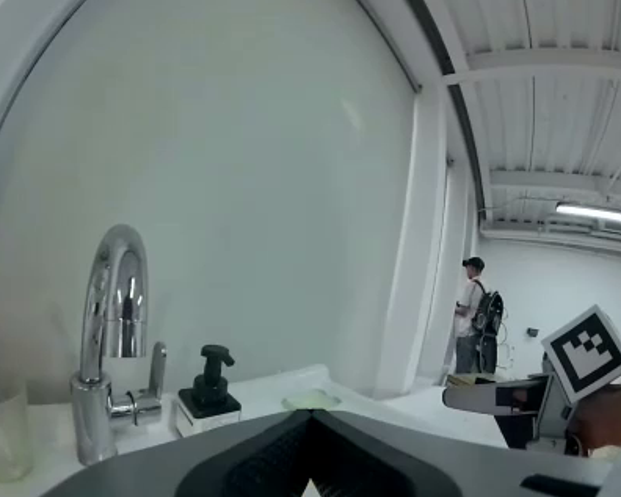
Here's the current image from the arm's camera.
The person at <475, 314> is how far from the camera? The person at <475, 314> is at a depth of 212.9 cm.
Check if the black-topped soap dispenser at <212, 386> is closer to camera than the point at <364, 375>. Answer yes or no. yes
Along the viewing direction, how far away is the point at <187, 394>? From where the picture was taken, the point at <187, 394> is about 25.5 cm away.
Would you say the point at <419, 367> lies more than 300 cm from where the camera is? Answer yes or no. no
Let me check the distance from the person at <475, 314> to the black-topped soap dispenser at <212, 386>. The black-topped soap dispenser at <212, 386> lies at a distance from the person at <475, 314> of about 269.7 cm.
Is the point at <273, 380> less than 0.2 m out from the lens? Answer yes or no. no
